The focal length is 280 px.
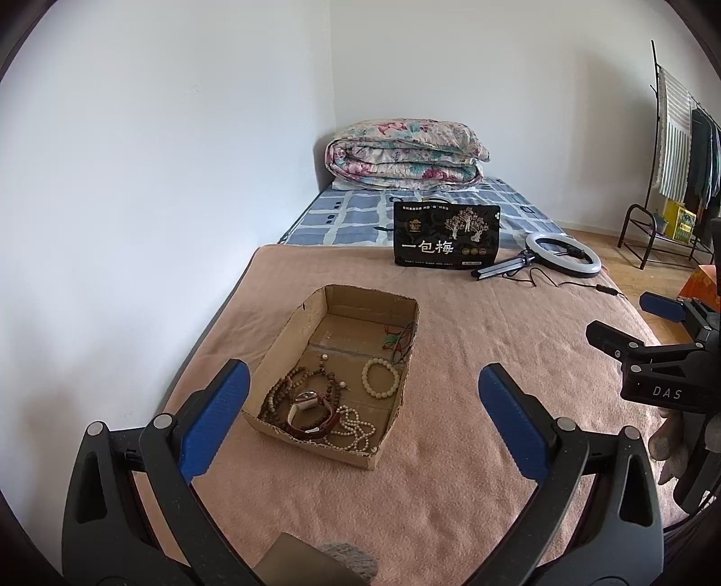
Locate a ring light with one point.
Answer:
(563,255)

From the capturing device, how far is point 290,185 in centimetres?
90.3

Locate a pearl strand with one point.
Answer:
[354,428]

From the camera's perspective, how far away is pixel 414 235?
0.588m

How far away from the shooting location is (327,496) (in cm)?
24.0

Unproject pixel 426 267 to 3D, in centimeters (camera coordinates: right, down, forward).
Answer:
(14.9, -3.9, 62.2)

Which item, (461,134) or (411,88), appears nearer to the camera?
(461,134)

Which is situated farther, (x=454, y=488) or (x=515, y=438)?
(x=454, y=488)

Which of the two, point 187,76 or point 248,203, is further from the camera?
point 248,203

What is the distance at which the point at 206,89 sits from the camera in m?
0.389

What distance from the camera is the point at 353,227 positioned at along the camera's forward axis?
2.779 feet

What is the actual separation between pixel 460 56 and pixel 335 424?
185.1 cm

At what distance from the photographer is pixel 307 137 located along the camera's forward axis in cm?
101.7

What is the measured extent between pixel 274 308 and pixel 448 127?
1058 millimetres

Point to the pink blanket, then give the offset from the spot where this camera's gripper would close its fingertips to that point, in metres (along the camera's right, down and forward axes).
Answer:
(473,406), offset (0.151, 0.129, 0.195)

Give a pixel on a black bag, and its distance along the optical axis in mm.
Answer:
(446, 237), 578 mm

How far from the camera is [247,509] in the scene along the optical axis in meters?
0.219

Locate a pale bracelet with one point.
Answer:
(381, 377)

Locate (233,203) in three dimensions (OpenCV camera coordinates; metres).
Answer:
(-0.292, -0.184, 0.568)

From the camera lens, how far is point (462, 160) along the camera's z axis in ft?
3.617

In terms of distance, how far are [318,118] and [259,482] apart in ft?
4.454

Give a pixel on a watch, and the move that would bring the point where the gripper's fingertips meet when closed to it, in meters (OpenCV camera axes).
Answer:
(311, 413), offset (-0.063, 0.130, 0.194)

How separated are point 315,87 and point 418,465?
1.385m
